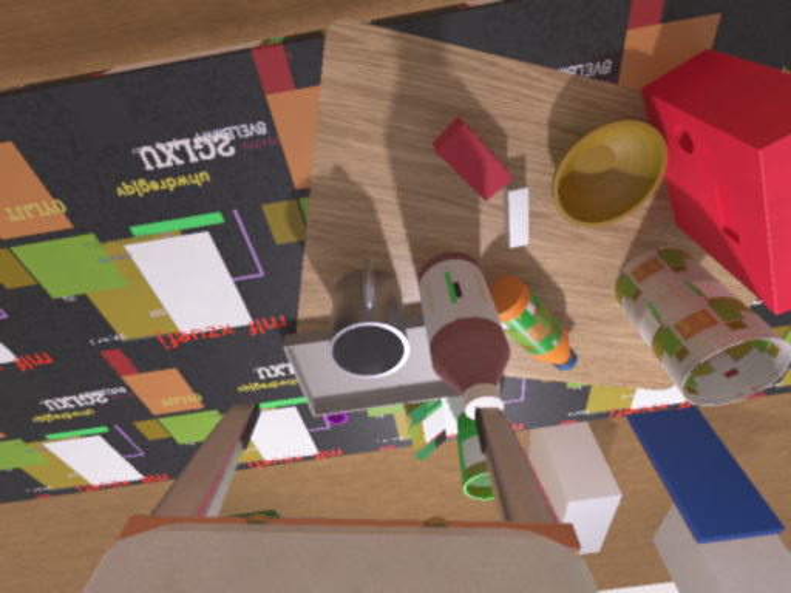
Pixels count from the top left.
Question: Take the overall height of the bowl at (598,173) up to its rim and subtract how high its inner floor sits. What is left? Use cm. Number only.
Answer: 2.9

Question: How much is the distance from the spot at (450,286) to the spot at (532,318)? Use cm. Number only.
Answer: 10.8

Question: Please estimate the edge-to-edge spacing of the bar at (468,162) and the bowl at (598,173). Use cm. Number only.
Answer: 3.4

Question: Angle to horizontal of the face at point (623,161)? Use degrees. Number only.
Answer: 33

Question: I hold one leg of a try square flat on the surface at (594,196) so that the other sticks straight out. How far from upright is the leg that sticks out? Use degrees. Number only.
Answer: 38

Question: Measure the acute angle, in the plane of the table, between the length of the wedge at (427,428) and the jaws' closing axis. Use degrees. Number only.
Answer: 81

